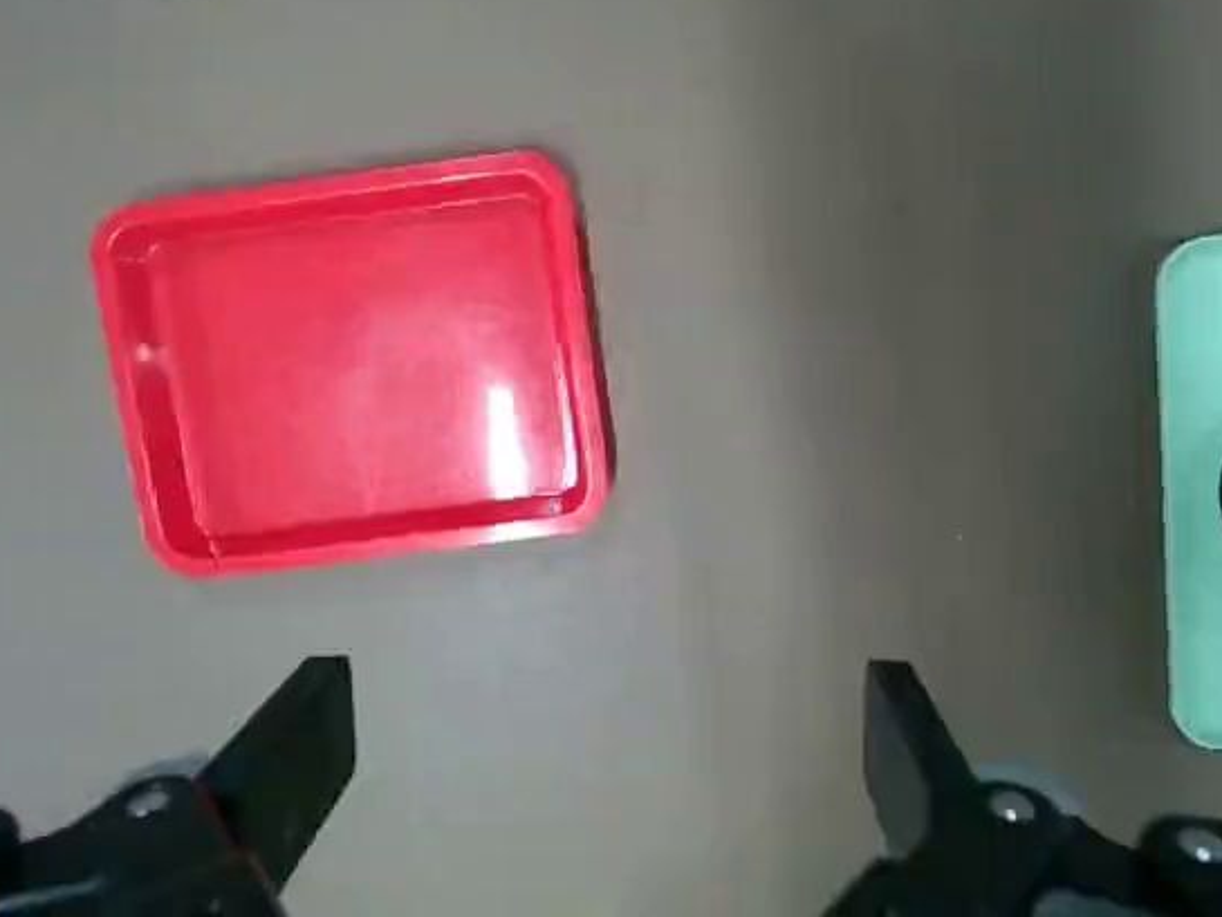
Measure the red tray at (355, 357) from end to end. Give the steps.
Physical span ≈ 33.4 cm
Endpoints: (117, 397), (590, 335)
Span in pixels = √((590 - 117)² + (397 - 335)²) = 477 px
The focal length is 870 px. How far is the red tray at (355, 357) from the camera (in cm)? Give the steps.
Depth = focal length × physical span / span in pixels = 870 × 33.4 / 477 = 60.9 cm
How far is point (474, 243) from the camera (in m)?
0.610
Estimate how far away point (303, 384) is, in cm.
62.0
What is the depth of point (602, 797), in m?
0.653
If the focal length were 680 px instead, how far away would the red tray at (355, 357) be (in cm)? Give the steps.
Depth = focal length × physical span / span in pixels = 680 × 33.4 / 477 = 47.6 cm
